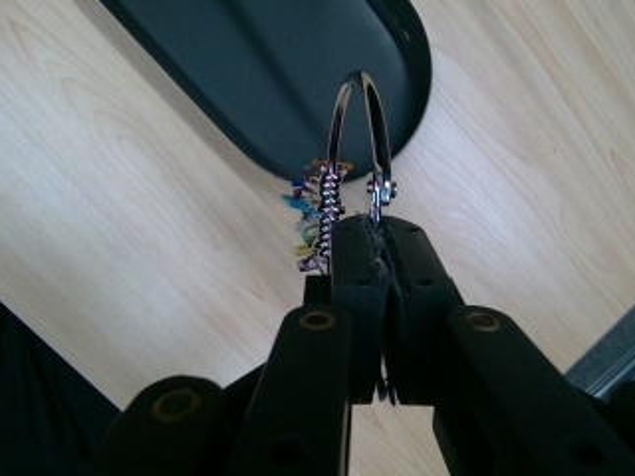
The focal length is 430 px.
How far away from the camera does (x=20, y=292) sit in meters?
0.308

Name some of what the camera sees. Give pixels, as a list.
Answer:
- ring [362,139]
- coloured keys [316,225]

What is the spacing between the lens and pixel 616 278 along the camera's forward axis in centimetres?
36.2

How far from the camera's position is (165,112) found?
12.12 inches

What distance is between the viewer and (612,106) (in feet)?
1.119

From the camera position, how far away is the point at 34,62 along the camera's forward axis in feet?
0.975

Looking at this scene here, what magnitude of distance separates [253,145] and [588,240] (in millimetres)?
289

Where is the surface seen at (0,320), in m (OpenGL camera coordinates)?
(-0.232, -0.061, -0.325)

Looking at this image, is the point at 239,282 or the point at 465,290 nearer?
the point at 239,282

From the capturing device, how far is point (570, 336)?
0.362m

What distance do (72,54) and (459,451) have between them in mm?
339

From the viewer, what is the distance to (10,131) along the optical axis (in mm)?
299

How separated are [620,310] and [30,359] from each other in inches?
19.20

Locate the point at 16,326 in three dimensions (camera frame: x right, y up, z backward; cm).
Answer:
(-22.3, -6.6, -32.9)

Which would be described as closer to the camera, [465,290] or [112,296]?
[112,296]

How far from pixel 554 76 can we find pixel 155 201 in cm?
32.3

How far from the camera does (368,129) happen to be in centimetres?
32.7

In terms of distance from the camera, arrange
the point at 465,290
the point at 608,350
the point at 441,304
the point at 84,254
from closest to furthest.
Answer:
the point at 441,304 < the point at 84,254 < the point at 465,290 < the point at 608,350
